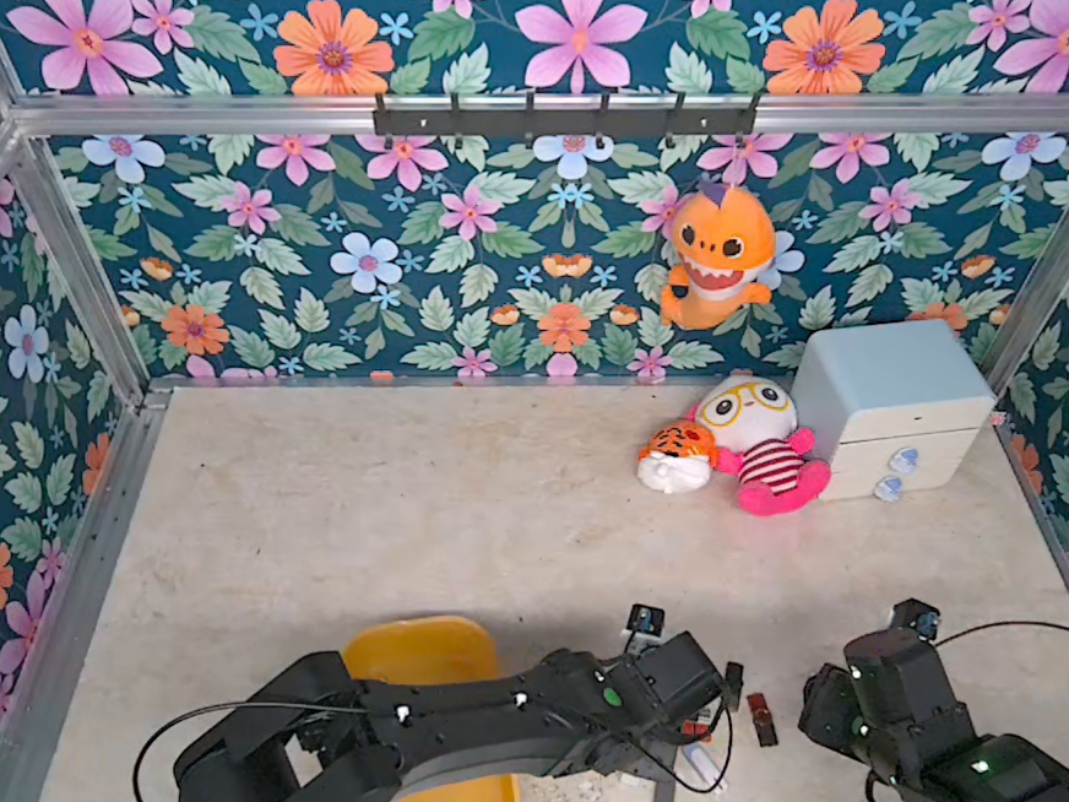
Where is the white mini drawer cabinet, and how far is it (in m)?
(896, 408), 1.015 m
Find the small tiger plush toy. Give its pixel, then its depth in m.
(679, 455), 1.073 m
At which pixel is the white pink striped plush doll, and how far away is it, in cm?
(748, 423), 109.3 cm
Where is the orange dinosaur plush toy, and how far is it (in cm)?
(723, 238), 98.3 cm
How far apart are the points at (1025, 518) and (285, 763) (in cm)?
96.4
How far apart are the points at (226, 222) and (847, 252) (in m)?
0.762
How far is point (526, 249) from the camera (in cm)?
110.6
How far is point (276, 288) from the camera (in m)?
1.149
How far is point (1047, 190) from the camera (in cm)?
104.2
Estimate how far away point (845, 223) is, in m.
1.081
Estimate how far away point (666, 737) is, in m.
0.786
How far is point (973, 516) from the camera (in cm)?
109.7
